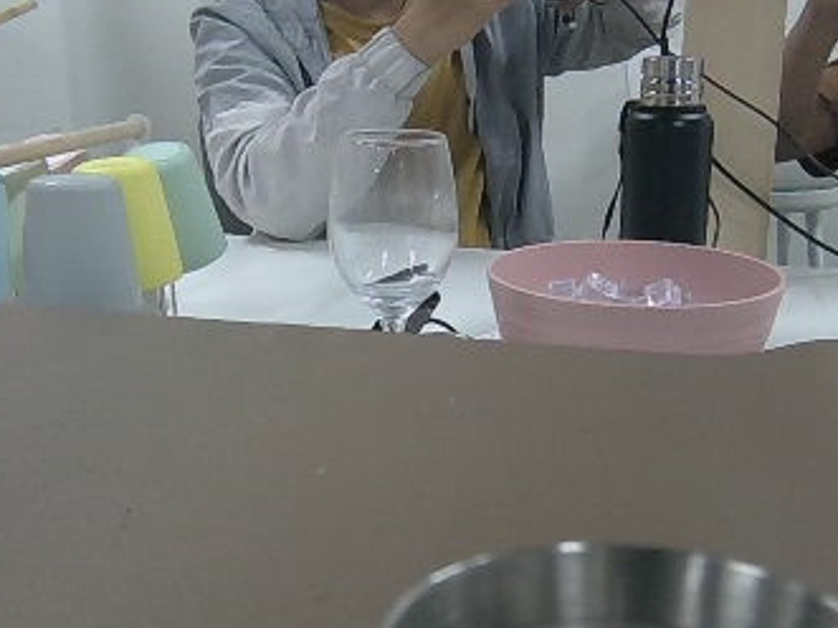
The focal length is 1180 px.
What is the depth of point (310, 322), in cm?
100.7
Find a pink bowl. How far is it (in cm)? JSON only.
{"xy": [735, 325], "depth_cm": 70.7}
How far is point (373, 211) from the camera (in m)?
0.659
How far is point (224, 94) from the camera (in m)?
1.379
